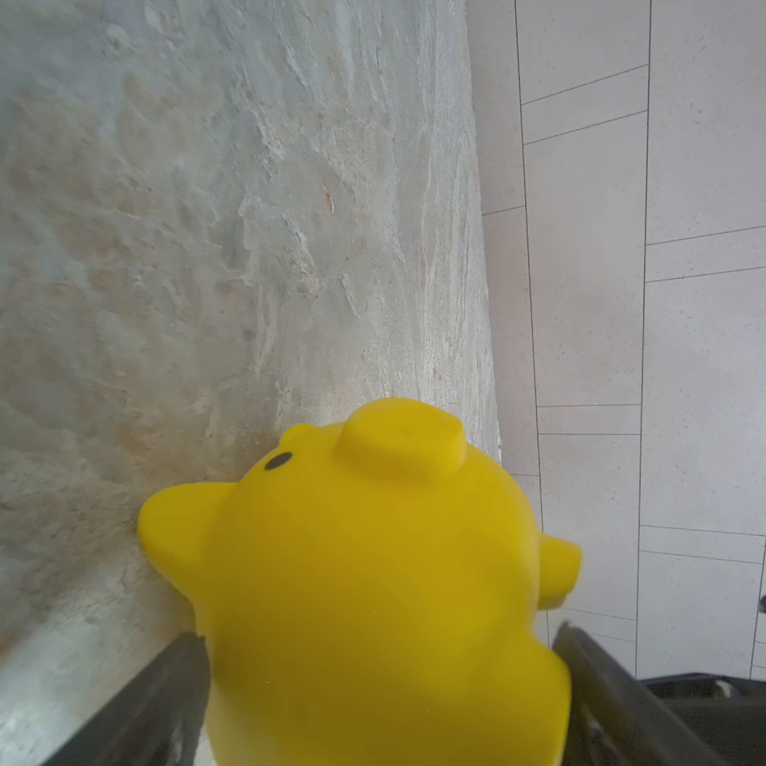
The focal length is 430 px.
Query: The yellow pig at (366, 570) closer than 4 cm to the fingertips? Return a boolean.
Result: true
